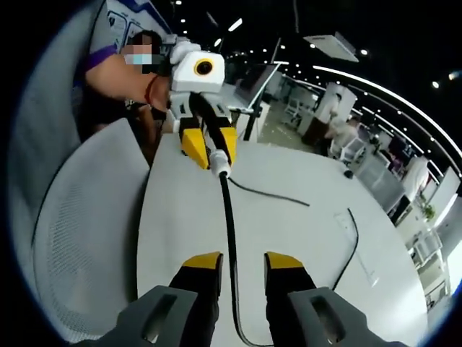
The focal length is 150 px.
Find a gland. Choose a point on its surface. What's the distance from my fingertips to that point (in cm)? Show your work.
Where the fingertips would meet: pixel (242, 250), depth ≈ 12.5 cm
Gland: pixel (221, 167), depth ≈ 14.9 cm
Ahead = object depth − fingertip depth = 14.9 − 12.5 = 2.4 cm
Right of the fingertips ≈ -2.0 cm
Down from the fingertips ≈ -7.4 cm
Distance = √(ahead² + right² + down²) = √(2.4² + (-2.0)² + (-7.4)²) = 8.0 cm
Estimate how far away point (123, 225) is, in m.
0.239
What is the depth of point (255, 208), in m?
0.389
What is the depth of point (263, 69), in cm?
57.0
